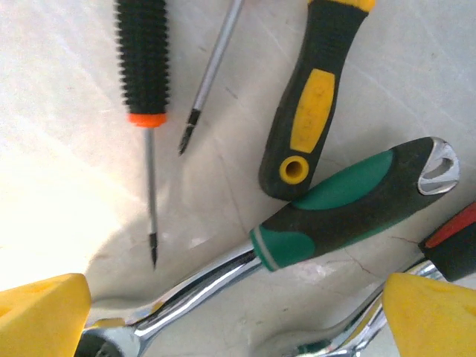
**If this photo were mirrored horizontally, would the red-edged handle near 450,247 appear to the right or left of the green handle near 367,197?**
left

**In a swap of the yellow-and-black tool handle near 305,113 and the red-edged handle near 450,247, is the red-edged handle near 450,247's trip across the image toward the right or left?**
left

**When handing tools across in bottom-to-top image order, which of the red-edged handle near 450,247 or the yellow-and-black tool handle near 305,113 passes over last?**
the yellow-and-black tool handle

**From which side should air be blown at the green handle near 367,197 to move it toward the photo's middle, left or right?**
right

